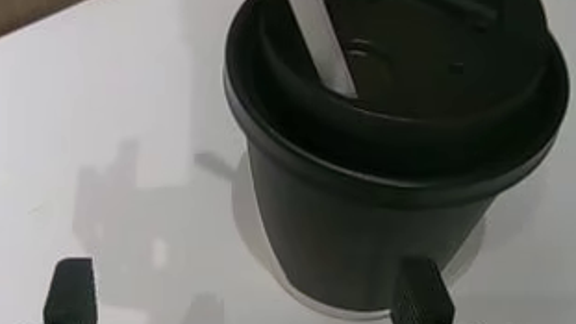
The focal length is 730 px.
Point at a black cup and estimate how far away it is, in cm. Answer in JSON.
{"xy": [378, 178], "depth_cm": 16.8}
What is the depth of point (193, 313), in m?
0.251
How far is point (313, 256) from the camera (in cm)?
21.4
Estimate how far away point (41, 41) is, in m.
0.342
